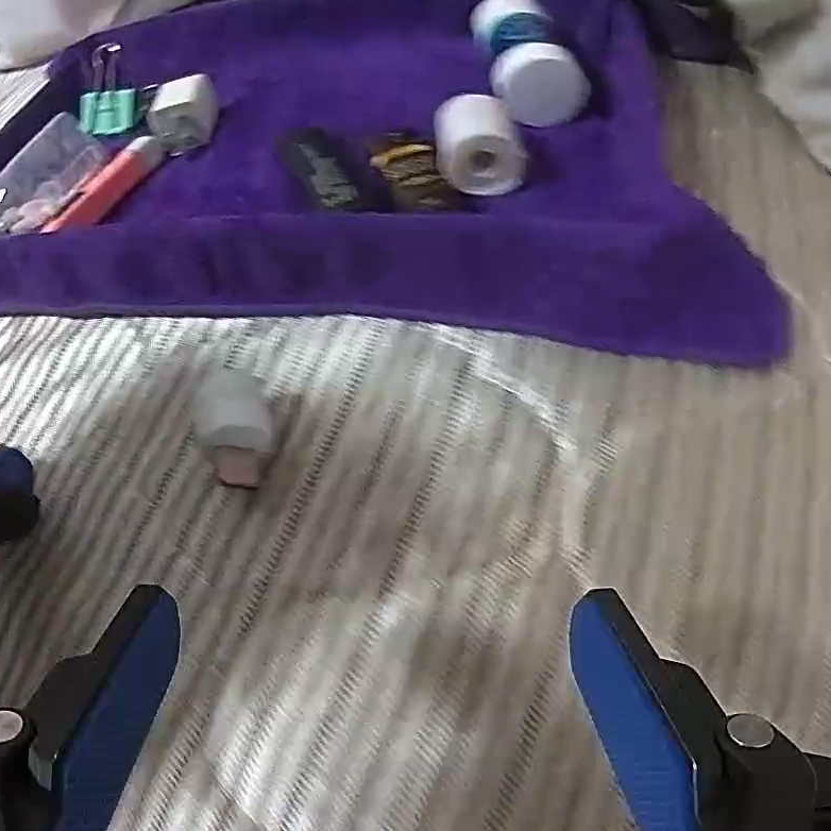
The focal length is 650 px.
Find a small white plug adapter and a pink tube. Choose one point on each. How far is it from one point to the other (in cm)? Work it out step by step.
Small white plug adapter: pixel (235, 425), depth: about 18.4 cm
Pink tube: pixel (107, 186), depth: about 27.2 cm
Offset across the image: about 14.0 cm
Depth offset = 27.2 - 18.4 = 8.8 cm
Straight-line distance = sqrt(offset across the image^2 + depth offset^2) = sqrt(14.0^2 + 8.8^2) = 16.5 cm
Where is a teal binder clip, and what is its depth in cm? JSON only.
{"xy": [107, 106], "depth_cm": 31.4}
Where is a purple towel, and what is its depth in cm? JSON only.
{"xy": [320, 255], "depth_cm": 20.3}
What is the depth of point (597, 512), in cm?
17.0
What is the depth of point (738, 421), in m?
0.17
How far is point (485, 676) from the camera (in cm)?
15.4
